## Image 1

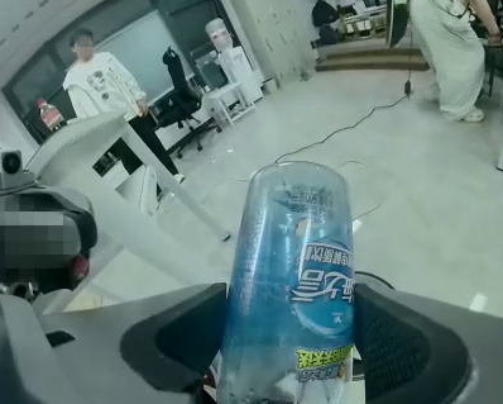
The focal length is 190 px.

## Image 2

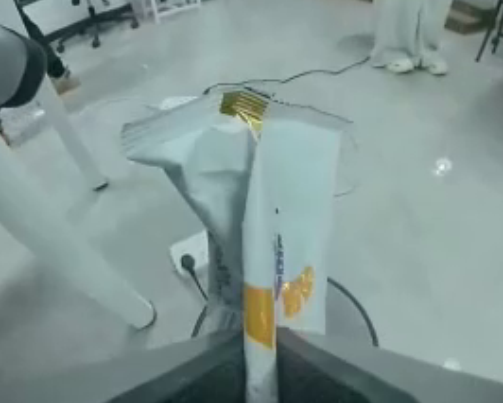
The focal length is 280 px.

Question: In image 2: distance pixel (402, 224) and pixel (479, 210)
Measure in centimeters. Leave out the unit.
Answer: 28

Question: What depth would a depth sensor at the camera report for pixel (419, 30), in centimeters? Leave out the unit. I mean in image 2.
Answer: 112

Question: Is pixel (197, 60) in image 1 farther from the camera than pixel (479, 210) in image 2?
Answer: yes

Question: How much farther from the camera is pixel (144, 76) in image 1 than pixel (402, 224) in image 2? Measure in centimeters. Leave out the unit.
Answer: 179

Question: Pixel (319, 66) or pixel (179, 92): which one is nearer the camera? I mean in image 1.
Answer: pixel (179, 92)

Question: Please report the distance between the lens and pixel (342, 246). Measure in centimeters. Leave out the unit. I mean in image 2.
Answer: 70

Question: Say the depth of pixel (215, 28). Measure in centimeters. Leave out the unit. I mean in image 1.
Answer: 206

